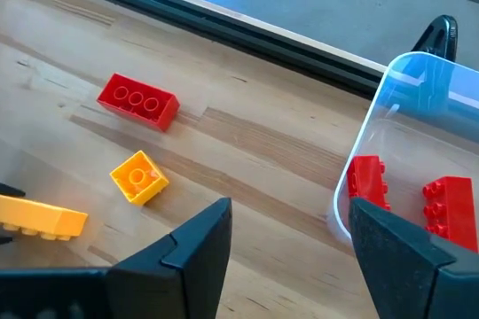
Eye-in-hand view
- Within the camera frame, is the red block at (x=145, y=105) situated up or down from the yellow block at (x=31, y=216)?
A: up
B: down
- A
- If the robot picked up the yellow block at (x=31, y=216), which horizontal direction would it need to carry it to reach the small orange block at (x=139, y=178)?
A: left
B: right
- B
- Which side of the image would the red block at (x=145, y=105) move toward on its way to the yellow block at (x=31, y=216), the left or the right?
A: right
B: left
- B
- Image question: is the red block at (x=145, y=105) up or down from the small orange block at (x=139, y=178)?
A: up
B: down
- A
